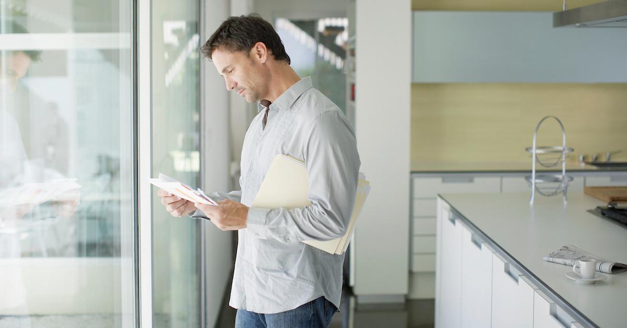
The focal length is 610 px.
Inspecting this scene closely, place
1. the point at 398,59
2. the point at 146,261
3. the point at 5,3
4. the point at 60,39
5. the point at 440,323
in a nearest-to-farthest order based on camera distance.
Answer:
1. the point at 5,3
2. the point at 60,39
3. the point at 146,261
4. the point at 440,323
5. the point at 398,59

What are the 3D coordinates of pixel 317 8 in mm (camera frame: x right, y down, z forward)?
(51, -1796, 7055)

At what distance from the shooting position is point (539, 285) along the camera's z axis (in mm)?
1862

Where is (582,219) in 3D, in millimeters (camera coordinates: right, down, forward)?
(1191, 244, 2709)

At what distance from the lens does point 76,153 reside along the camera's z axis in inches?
57.3

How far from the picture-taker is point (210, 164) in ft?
12.1

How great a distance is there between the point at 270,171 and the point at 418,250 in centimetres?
297

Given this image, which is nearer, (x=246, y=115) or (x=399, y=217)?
(x=399, y=217)

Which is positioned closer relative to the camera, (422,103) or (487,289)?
(487,289)

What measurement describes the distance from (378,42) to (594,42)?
166 centimetres

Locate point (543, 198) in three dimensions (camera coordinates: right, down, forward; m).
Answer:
(1.21, 0.18, 3.22)

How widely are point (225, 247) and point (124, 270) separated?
3.09 m

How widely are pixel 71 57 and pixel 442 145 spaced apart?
393cm

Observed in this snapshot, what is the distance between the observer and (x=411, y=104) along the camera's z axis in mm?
4953

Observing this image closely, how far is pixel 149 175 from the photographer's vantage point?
2078 millimetres

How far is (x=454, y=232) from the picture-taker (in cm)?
303

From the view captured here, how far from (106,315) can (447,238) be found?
77.9 inches

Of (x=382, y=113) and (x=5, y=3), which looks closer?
(x=5, y=3)

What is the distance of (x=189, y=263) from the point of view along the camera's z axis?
10.5 ft

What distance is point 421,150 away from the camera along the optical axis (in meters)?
4.99

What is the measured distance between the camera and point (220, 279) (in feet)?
14.5

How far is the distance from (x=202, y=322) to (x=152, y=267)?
1.39 m

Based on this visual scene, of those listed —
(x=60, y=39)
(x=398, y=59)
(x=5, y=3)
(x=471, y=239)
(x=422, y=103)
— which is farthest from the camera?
(x=422, y=103)
